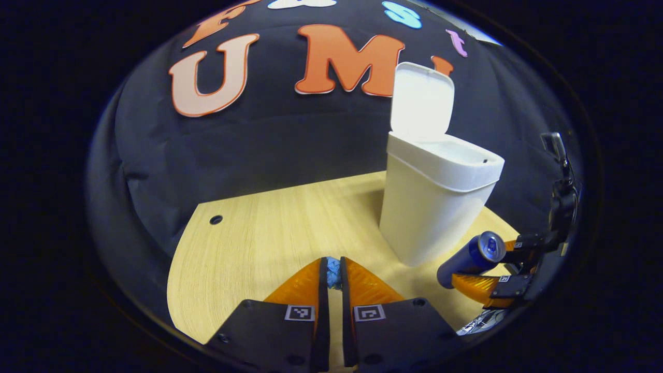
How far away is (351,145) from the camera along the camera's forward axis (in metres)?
0.62

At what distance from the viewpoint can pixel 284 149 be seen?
570 mm

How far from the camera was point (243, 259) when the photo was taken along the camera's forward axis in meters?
0.36

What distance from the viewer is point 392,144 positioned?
31.6 cm

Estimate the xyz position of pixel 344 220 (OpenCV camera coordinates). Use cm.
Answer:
(4.1, 10.8, 50.3)

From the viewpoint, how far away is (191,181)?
1.656 feet

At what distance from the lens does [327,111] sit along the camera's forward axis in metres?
0.51

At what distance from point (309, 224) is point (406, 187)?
12.42 inches

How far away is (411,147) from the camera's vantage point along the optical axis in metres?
0.26

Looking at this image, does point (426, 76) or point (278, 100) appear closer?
point (426, 76)

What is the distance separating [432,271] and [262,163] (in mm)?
664

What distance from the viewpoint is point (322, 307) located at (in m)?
0.07

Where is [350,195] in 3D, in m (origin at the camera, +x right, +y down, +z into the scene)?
(0.076, 0.024, 0.626)

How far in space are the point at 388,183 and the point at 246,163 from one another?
496mm

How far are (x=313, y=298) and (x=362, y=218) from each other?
1.457 feet

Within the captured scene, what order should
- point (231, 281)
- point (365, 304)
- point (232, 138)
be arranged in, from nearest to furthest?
1. point (365, 304)
2. point (231, 281)
3. point (232, 138)

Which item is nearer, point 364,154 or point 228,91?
point 228,91

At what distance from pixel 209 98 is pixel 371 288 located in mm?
639

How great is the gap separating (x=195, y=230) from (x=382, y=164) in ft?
2.73

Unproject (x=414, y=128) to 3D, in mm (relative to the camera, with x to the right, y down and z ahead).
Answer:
(209, -173, 354)

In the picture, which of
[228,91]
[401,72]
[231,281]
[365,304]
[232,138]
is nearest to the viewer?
[365,304]

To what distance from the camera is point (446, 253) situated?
1.102ft

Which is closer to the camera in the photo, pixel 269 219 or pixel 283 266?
pixel 283 266
